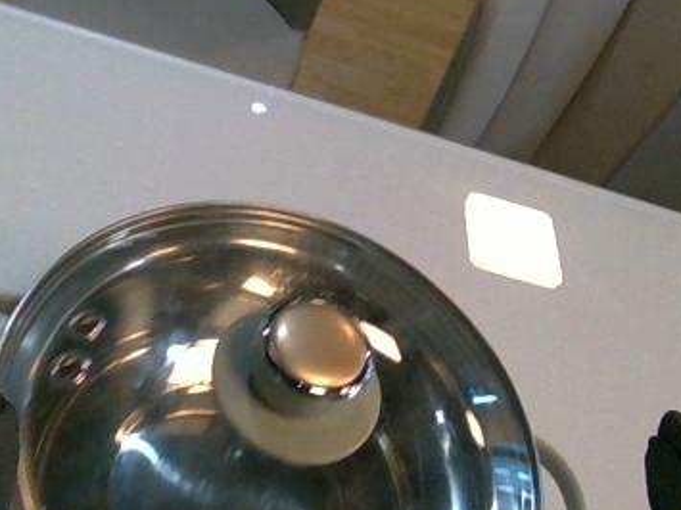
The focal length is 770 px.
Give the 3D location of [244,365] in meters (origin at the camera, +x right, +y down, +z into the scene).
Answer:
(-0.037, 0.043, 0.294)

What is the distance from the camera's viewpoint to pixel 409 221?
0.676 metres

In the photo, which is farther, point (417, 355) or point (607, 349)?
point (607, 349)

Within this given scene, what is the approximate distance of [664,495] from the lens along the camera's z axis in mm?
101

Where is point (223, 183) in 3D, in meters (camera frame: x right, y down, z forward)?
(-0.097, -0.059, 0.624)

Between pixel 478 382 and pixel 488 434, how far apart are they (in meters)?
0.027

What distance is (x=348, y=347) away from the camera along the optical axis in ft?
0.957

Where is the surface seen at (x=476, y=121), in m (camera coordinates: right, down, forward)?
(0.199, -0.197, 1.166)

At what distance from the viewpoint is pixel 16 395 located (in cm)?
29.5

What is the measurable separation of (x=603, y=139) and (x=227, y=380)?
3.553ft

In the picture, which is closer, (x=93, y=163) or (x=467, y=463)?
(x=467, y=463)

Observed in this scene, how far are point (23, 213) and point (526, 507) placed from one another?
387 mm

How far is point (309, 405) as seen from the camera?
28.1 centimetres

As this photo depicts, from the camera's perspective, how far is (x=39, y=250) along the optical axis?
1.691 feet

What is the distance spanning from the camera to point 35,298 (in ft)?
1.050

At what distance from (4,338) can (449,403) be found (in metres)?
0.207

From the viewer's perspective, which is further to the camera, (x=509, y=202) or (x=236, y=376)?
(x=509, y=202)

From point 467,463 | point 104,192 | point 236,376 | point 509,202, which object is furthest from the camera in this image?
point 509,202

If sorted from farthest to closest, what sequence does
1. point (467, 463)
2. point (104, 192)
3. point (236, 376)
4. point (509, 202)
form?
point (509, 202), point (104, 192), point (467, 463), point (236, 376)

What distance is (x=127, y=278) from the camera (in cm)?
35.1

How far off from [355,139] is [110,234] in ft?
1.322

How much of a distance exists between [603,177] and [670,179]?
0.102 m

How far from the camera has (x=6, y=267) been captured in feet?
1.627
